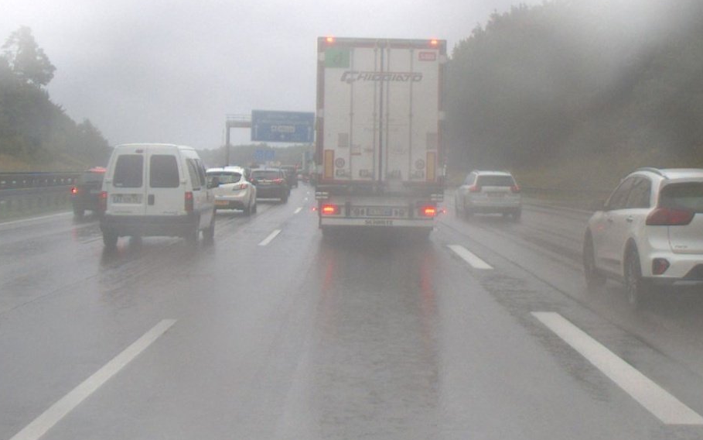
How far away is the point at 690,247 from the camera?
12.5 metres

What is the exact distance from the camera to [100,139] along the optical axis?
23.0 meters

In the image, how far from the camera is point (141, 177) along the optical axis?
908 inches

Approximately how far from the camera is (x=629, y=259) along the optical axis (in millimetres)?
12669

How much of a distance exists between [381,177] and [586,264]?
489 inches

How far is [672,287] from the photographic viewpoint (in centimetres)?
1256

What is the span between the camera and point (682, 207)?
12583 mm

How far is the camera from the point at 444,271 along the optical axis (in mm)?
24834

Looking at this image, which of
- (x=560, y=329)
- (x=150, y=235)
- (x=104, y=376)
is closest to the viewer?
(x=104, y=376)

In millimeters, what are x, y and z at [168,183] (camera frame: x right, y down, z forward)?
(-3358, -637, 23057)

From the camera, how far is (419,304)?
81.8 feet

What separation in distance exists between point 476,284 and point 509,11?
5.22 metres

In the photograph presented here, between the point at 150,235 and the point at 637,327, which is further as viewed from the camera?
the point at 150,235

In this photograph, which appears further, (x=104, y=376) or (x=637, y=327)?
(x=637, y=327)

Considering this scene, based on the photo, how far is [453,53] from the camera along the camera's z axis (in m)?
24.7

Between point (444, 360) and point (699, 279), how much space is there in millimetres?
12707

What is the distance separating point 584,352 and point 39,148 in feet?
47.5

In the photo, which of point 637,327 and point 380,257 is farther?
point 380,257

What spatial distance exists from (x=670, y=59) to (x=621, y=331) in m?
58.0

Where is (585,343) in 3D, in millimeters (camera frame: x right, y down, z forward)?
(2100, 1054, 11167)

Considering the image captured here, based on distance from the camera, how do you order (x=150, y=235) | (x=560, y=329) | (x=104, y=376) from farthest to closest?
(x=150, y=235)
(x=560, y=329)
(x=104, y=376)

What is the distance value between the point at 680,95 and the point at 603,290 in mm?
57959

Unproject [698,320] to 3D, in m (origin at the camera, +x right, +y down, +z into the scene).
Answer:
(3.48, 0.96, 12.45)
